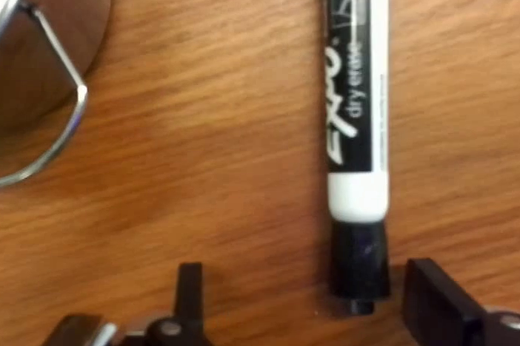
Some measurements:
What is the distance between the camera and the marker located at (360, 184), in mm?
165 millimetres

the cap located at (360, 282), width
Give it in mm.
18 millimetres

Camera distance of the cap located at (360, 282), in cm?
17.0 centimetres

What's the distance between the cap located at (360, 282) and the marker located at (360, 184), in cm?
3.1 centimetres

